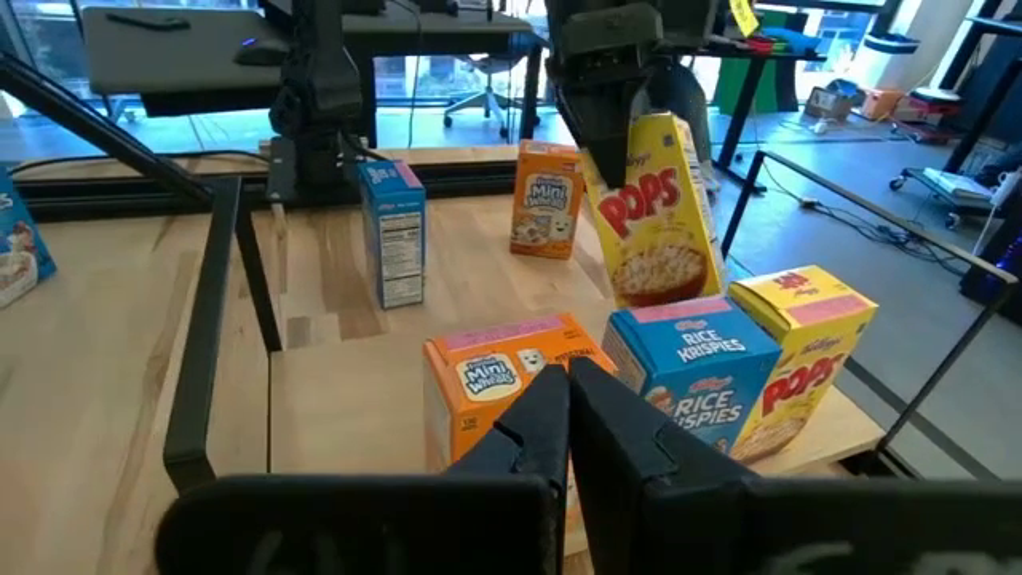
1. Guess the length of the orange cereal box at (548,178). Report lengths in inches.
Approx. 5.0 inches
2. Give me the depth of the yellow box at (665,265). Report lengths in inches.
Approx. 13.6 inches
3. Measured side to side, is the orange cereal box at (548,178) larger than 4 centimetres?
Yes
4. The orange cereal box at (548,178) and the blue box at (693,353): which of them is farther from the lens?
The orange cereal box
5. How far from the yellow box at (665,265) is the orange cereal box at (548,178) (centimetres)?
Approx. 24.2 centimetres
